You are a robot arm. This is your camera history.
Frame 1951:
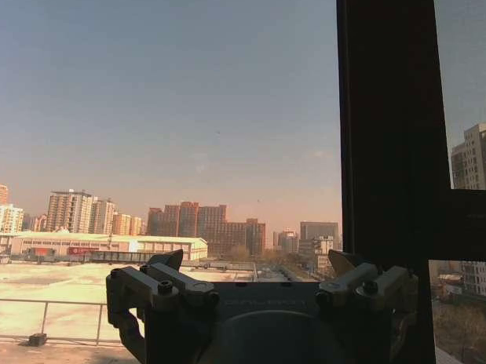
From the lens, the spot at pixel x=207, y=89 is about 50 centimetres away.
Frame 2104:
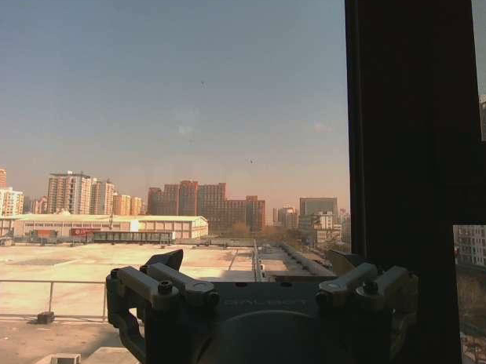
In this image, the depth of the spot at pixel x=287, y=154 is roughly 51 centimetres.
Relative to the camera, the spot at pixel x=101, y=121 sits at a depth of 51 centimetres.
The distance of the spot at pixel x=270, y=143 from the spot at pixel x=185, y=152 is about 14 centimetres.
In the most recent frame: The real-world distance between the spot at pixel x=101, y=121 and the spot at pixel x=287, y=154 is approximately 31 centimetres.
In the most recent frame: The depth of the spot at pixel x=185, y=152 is 51 centimetres.
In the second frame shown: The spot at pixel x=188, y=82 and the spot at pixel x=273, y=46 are 15 centimetres apart.
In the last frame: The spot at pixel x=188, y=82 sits 50 centimetres from the camera.
